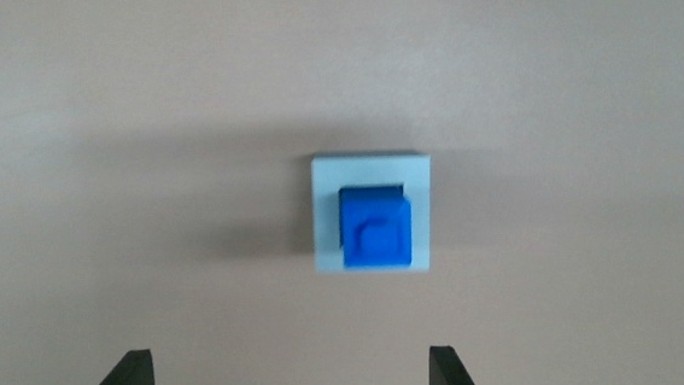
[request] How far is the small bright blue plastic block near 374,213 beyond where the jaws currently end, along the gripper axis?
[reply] 16.9 centimetres.
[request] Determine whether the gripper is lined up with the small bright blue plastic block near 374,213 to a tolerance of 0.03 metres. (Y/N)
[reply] N.
